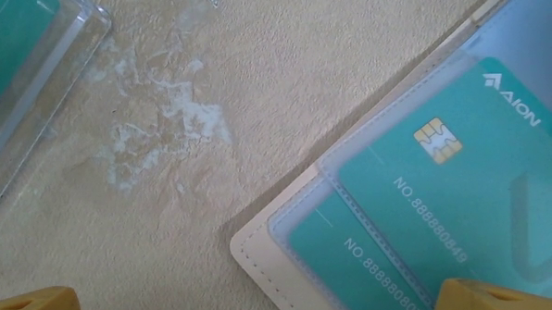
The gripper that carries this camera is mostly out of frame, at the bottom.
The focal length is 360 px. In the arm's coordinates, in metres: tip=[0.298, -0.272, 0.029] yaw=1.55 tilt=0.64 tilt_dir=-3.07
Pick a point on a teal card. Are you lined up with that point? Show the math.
Teal card: pixel (7, 10)
Spot straight below the gripper: (257, 290)
Error right in the picture ≈ -0.074 m
Error up in the picture ≈ 0.080 m
Picture right, in the arm's axes = (cos(yaw), sin(yaw)) = (cos(1.55), sin(1.55)) = (0.021, 1.000)
Picture up, in the arm's axes = (-sin(yaw), cos(yaw)) = (-1.000, 0.021)
Move = error right * picture right + error up * picture up = -0.074 * (0.021, 1.000) + 0.080 * (-1.000, 0.021) = (-0.082, -0.072) m
Goal = tip + move = (0.298, -0.272) + (-0.082, -0.072) = (0.216, -0.344) m
Length of the move = sqrt((-0.082)^2 + (-0.072)^2) = 0.109 m
Lined up (within 0.02 m)? 0.109 >= 0.02, so no
